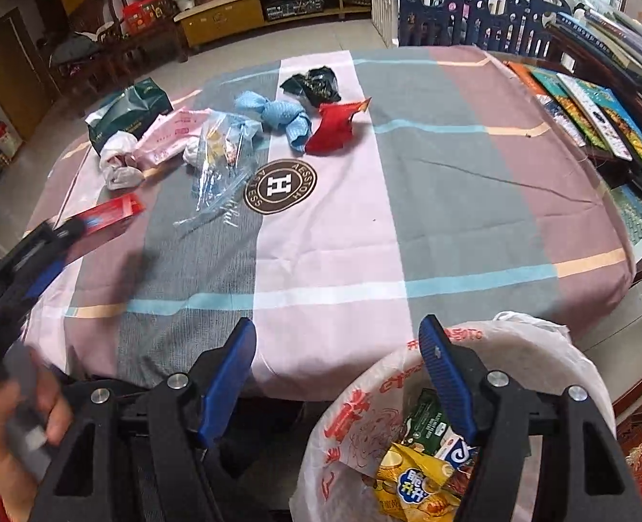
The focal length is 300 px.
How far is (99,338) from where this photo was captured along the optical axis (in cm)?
25.2

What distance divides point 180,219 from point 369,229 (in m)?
0.211

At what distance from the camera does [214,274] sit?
269 millimetres

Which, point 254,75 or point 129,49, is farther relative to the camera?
point 129,49

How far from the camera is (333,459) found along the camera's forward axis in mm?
189

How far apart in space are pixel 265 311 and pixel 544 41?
2021mm

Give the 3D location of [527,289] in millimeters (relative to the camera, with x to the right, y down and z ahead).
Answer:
(185, 28, 219)

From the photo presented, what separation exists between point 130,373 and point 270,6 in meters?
2.353

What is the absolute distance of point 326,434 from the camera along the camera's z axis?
0.186m

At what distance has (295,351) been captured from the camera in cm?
22.8

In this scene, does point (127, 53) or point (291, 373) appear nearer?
point (291, 373)

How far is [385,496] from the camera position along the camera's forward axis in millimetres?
247

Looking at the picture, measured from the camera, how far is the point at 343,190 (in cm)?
29.5

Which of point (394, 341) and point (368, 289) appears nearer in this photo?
point (394, 341)

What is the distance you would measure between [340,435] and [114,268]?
30.5 centimetres

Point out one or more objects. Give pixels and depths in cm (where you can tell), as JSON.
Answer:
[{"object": "playpen fence", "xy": [478, 6]}, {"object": "blue wrapper", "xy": [276, 117], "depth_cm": 34.0}, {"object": "black wrapper", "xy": [312, 83], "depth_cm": 33.8}, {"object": "clear plastic wrapper", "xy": [218, 160]}, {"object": "crumpled white bag", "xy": [117, 160], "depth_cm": 32.9}, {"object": "tablecloth", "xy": [440, 232], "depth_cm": 25.8}]

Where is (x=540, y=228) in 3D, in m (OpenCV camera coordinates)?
(0.226, -0.031, 0.243)

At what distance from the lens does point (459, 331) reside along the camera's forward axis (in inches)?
8.09
